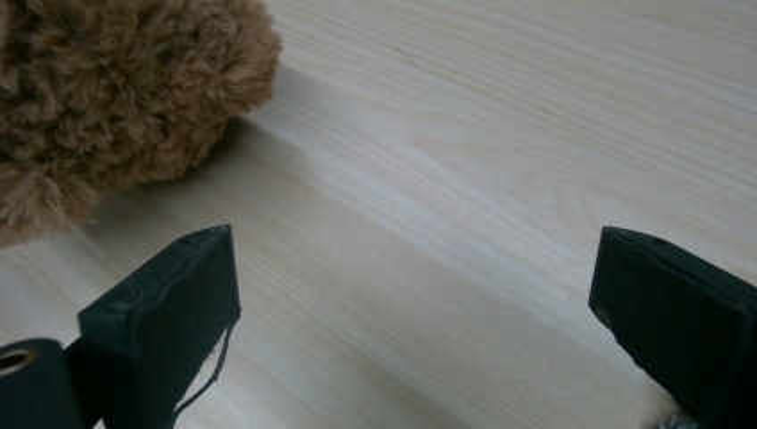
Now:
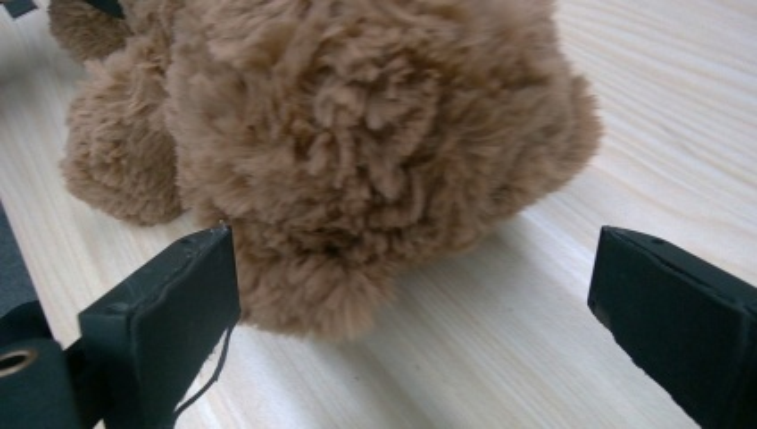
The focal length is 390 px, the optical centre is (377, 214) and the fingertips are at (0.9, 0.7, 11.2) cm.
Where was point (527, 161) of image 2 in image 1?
[178, 62]
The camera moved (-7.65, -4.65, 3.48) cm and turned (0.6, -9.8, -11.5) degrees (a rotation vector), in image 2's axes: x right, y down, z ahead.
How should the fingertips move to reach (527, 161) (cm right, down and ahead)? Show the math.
Match in image 1: (178, 62)
Lens distortion: small
With the camera's turn undone = (178, 62) rotated by (-0.6, 9.8, 11.5) degrees = (287, 48)
Disparity in x = 287 - 527 = -240 px
Pixels from centre = 287 - 377 = -90 px
Depth = (focal length × move right - pixels from centre × move ahead) / disparity = (390 × (-7.65) - (-90) × 3.48) / (-240) = (-2983.5 - (-313.2)) / (-240) = -2670.3 / (-240) = 11.1 cm
Right of the camera = (x - centre x) × depth / focal length = (527 - 377) × 11.1 / 390 = 4.3 cm
Down from the camera = (y - centre y) × depth / focal length = (161 - 214) × 11.1 / 390 = -1.5 cm
From the fingertips = (right, down, depth) - fingertips = (4.3, -1.5, 11.1) - (0.9, 0.7, 11.2) = (3.4, -2.2, -0.1) cm
Would the fingertips close on that exact spot? no
